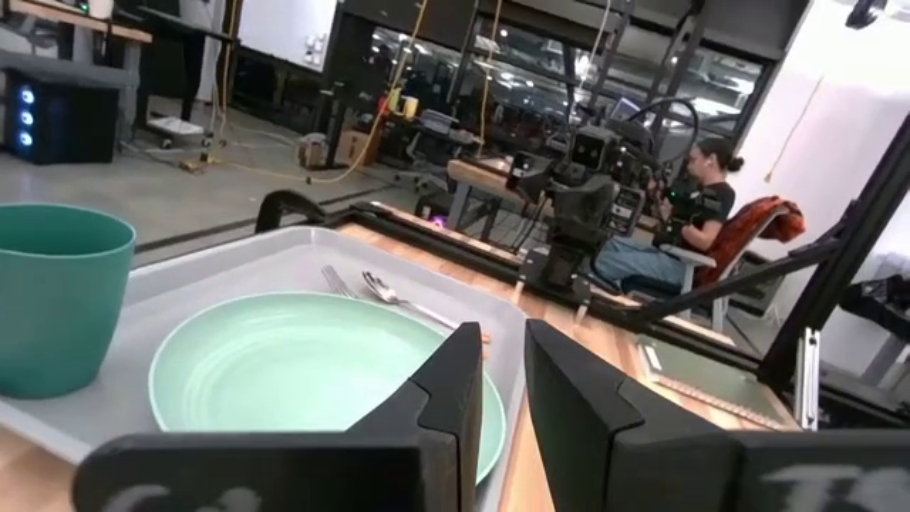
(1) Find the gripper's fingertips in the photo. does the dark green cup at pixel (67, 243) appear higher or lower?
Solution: higher
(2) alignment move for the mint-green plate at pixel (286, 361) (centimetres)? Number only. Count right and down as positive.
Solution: -15, 15
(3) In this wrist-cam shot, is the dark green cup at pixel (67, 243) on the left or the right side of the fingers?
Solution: left
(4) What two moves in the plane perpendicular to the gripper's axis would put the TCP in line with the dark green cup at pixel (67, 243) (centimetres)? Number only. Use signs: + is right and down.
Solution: -26, 3
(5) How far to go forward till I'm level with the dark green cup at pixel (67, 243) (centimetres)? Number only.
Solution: 18
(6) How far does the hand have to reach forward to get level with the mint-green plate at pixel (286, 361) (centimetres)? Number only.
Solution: 23
